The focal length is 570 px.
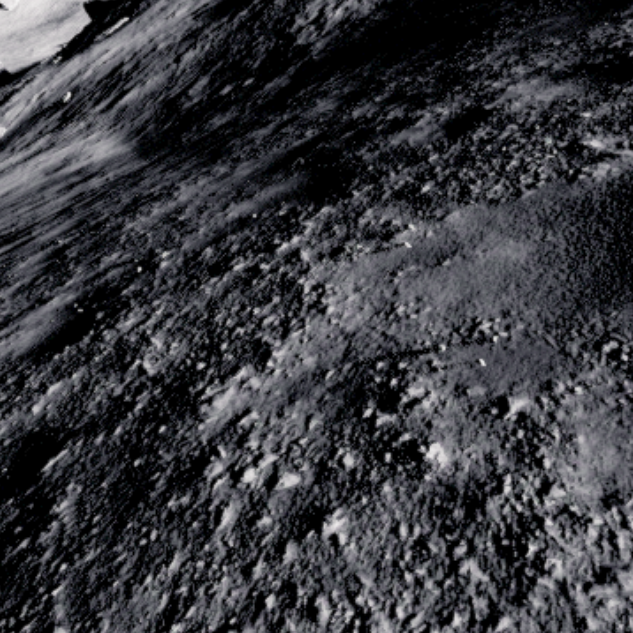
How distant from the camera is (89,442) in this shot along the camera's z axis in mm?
2132

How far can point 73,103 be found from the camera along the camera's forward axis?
84.0ft

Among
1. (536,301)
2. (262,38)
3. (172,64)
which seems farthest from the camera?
(172,64)

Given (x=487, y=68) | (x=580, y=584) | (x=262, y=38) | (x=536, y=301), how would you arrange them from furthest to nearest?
(x=262, y=38) → (x=487, y=68) → (x=536, y=301) → (x=580, y=584)

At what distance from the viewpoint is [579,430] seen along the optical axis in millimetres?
1535

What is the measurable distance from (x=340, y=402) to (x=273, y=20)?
2150cm

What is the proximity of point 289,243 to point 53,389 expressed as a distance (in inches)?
63.2

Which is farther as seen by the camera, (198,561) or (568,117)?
(568,117)

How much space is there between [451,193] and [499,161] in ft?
1.40

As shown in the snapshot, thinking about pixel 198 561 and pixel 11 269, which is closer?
pixel 198 561

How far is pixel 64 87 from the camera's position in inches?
1155

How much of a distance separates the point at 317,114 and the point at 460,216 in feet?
18.0

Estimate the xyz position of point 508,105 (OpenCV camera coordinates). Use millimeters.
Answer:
(1409, -1582, 4597)

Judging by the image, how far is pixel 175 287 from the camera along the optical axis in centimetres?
343

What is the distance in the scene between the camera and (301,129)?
726 centimetres

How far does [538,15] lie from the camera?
26.1 ft

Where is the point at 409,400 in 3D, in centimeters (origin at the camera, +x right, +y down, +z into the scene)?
(28, 27, 182)

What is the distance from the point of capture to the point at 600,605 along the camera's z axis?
1131 millimetres

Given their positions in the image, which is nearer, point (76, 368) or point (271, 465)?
point (271, 465)

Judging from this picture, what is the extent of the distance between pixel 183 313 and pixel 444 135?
101 inches

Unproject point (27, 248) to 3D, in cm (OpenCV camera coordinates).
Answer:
(-366, -86, 677)

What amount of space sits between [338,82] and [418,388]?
9.49 m

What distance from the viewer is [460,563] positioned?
4.19 ft
